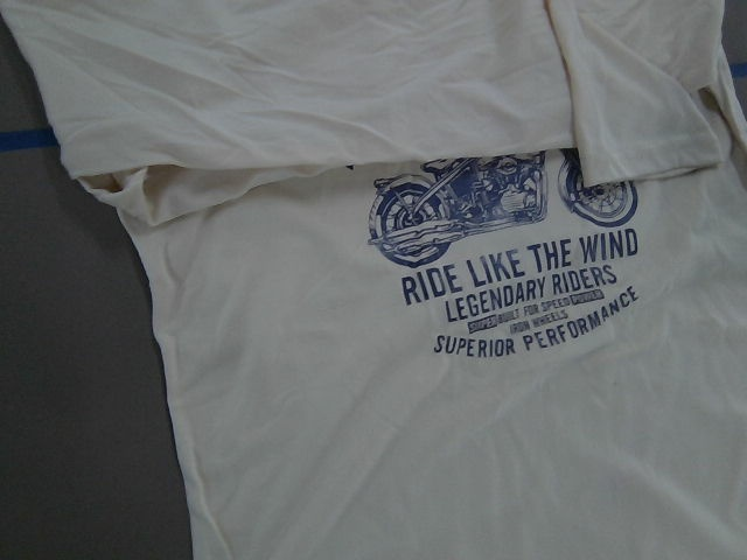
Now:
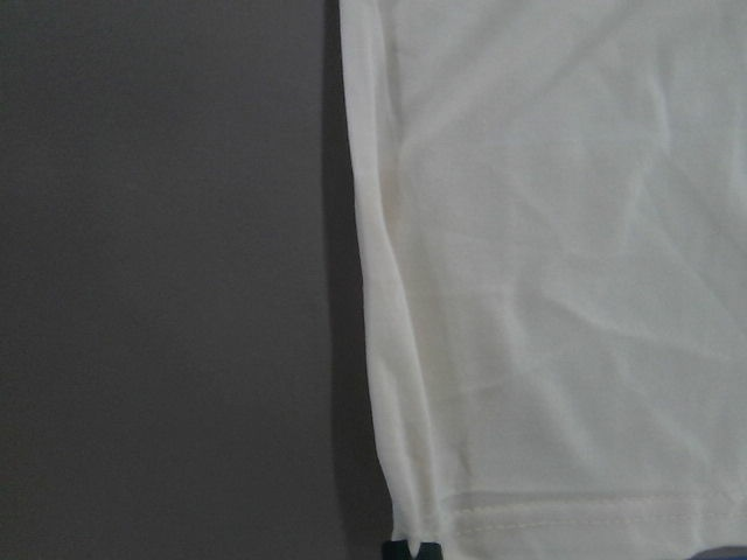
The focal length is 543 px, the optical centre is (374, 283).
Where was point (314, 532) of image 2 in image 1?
out of view
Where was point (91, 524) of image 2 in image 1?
out of view
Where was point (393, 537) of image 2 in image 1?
out of view
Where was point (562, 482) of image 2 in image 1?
out of view
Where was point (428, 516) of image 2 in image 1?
out of view
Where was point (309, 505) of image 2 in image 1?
out of view
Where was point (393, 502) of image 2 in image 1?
out of view
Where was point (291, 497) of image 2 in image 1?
out of view
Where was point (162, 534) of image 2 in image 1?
out of view
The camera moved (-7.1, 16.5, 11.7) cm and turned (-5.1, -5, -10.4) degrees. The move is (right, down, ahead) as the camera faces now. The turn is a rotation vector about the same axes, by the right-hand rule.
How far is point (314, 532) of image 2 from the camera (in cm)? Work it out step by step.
In image 1: out of view, so can't triangulate
Estimated depth ≈ 17.2 cm
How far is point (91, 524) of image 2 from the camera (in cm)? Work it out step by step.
In image 1: out of view, so can't triangulate
Estimated depth ≈ 16.5 cm
